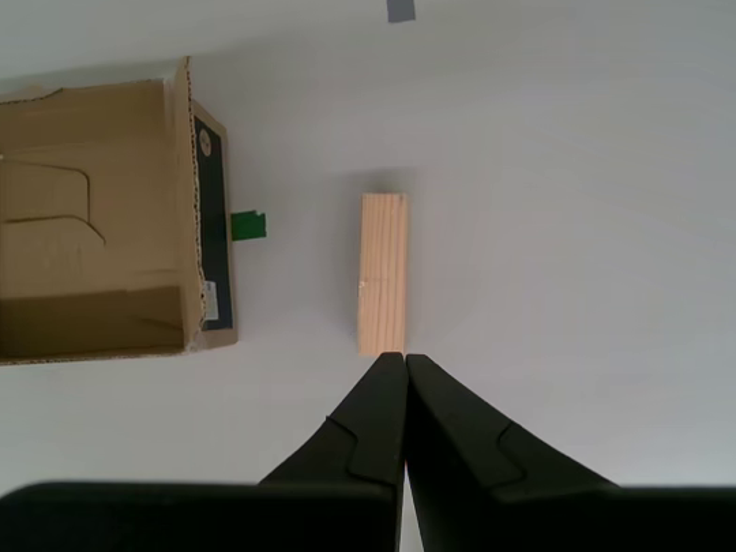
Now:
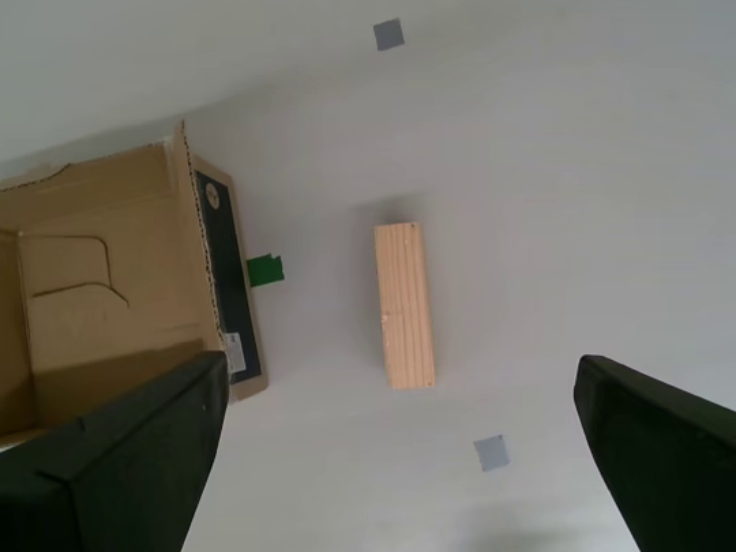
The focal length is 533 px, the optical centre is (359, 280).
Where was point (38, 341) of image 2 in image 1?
[4, 269]
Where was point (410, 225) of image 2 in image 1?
[399, 197]
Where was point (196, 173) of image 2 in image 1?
[194, 115]
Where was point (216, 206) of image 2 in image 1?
[207, 154]
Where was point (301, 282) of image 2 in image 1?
[284, 242]
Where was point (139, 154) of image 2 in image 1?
[134, 88]
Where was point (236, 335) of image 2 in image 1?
[212, 285]
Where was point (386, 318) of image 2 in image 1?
[362, 284]
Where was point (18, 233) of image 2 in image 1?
out of view
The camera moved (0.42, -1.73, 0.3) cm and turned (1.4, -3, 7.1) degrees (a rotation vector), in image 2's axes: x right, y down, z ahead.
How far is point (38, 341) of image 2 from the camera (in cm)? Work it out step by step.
Same point in image 1: (4, 269)
Lens distortion: small
With the camera's turn undone = (4, 269) rotated by (-1.4, 3, -7.1) degrees = (45, 323)
Disparity in y = 323 - 341 = -18 px
Pixels from centre = 323 - 280 = 43 px
Depth = (focal length * move down - pixels from centre * move ahead) / disparity = (533 * (-1.73) - 43 * 0.3) / (-18) = (-922.09 - 12.9) / (-18) = -934.99 / (-18) = 51.9 cm
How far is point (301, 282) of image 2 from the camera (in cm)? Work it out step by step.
Same point in image 1: (284, 242)
Lens distortion: small
With the camera's turn undone = (284, 242) rotated by (-1.4, 3, -7.1) degrees = (309, 263)
Disparity in y = 263 - 282 = -19 px
Pixels from centre = 263 - 280 = -17 px
Depth = (focal length * move down - pixels from centre * move ahead) / disparity = (533 * (-1.73) - (-17) * 0.3) / (-19) = (-922.09 - (-5.1)) / (-19) = -916.99 / (-19) = 48.3 cm
